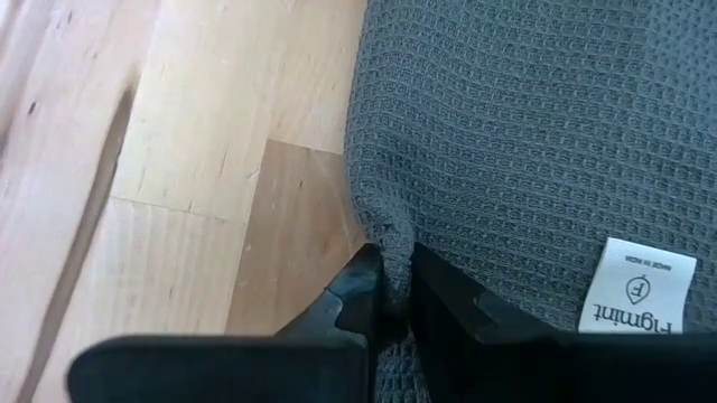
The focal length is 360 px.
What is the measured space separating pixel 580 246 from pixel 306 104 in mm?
95

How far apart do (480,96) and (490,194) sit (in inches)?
1.20

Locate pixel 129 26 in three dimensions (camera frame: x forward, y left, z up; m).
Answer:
(0.114, 0.071, 0.055)

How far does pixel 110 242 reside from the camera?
0.109 m

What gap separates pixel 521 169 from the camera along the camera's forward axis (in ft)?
0.361

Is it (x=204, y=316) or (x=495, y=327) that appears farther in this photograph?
(x=204, y=316)

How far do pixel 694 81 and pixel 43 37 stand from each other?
0.669 feet

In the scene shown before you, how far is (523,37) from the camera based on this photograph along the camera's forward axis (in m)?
0.116

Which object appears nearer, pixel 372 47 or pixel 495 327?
pixel 495 327

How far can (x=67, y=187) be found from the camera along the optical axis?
4.30 inches

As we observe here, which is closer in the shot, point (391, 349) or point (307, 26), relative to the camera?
point (391, 349)

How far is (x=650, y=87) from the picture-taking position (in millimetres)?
114

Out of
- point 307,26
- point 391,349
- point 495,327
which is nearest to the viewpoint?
point 495,327

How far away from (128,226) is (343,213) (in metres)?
0.065

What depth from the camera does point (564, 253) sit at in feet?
0.356

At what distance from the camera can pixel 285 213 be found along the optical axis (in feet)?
0.376

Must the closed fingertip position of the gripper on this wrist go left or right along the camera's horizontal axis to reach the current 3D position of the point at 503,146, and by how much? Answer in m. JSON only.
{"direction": "right", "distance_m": 0.034}

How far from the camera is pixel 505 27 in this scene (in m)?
0.116

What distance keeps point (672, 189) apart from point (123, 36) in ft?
0.583

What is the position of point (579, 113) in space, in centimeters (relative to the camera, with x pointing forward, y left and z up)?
(11.4, -7.0, 2.8)

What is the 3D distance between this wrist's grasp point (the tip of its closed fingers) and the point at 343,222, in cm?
2.1

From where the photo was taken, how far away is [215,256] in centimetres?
11.2

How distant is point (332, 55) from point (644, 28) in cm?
9.9

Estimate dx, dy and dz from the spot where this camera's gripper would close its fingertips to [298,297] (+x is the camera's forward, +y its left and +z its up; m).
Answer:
(0.004, 0.029, -0.011)

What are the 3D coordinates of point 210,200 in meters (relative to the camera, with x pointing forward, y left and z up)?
(0.113, 0.045, 0.001)

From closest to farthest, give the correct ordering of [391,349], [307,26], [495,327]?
[495,327] → [391,349] → [307,26]

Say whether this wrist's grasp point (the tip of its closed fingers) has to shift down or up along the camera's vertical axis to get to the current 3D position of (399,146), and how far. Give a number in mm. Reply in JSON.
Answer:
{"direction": "up", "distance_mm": 35}
